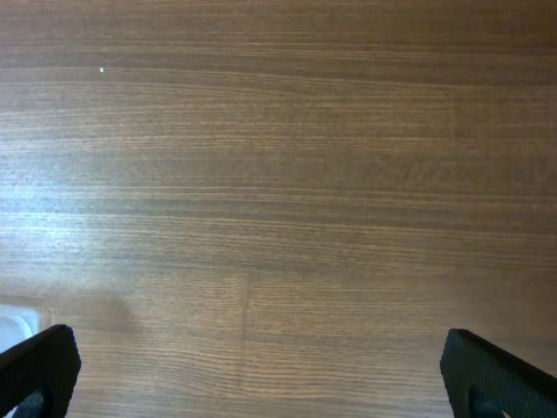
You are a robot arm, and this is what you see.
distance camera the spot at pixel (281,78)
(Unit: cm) That's 31.8 centimeters.
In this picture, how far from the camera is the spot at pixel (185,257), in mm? Roughly 314 millimeters.
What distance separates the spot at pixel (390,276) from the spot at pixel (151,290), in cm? roughly 19.8 centimeters
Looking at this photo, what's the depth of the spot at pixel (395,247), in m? 0.307 meters or so.
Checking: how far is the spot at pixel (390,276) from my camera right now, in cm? About 30.6 centimeters from the camera.
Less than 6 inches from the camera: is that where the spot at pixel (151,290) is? No.
